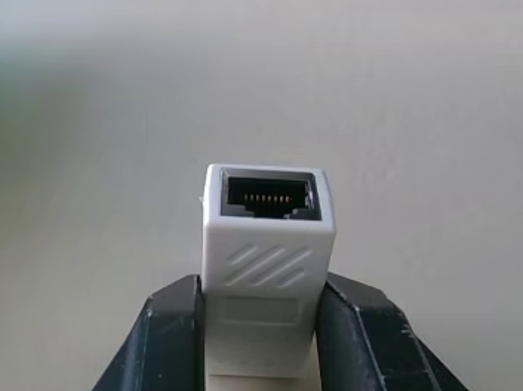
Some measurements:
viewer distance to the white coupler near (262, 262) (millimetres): 89
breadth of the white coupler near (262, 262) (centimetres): 1.9
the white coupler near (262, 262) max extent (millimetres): 37
